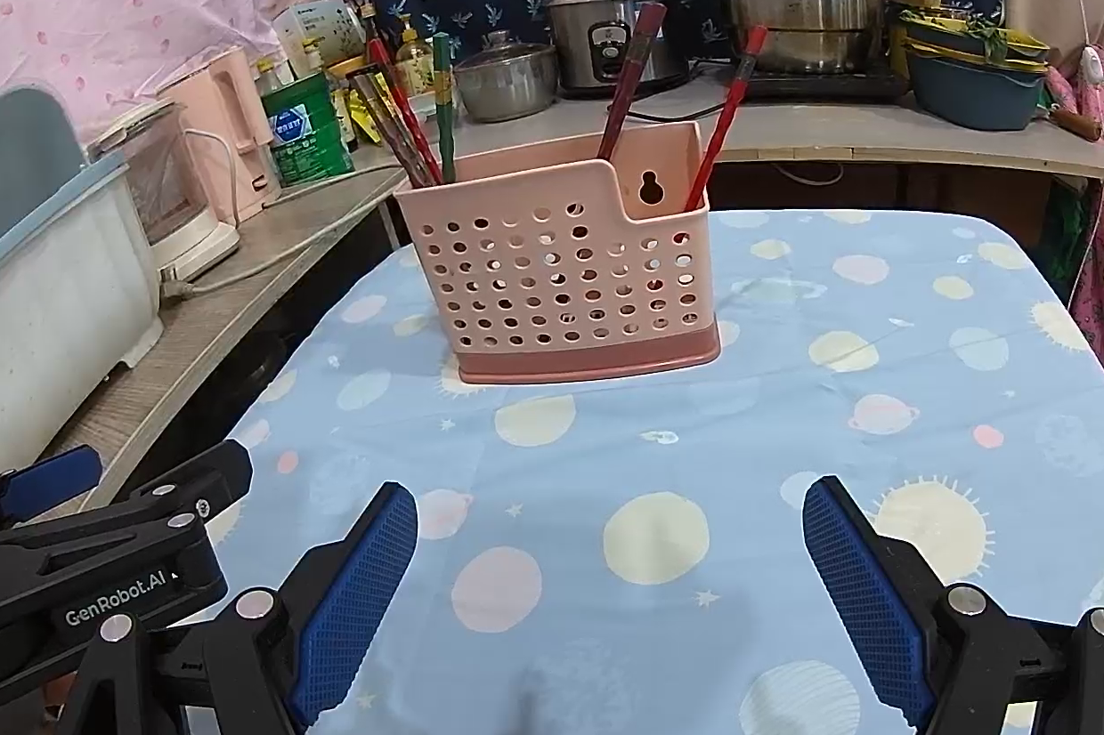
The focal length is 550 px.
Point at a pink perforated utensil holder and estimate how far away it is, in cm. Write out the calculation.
Position in the image: (556, 265)
Edges: (430, 284), (708, 238)
Apparent size = √((708 - 430)² + (284 - 238)²) = 282 px
Real size ≈ 17.7 cm
Distance from the camera = focal length · real size / apparent size = 550 · 17.7 / 282 = 34.5 cm
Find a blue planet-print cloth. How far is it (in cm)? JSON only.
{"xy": [610, 687], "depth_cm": 20.2}
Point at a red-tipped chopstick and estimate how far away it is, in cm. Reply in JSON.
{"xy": [759, 32], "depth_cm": 29.1}
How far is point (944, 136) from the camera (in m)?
0.60
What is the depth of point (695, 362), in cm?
35.8
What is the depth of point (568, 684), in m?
0.20
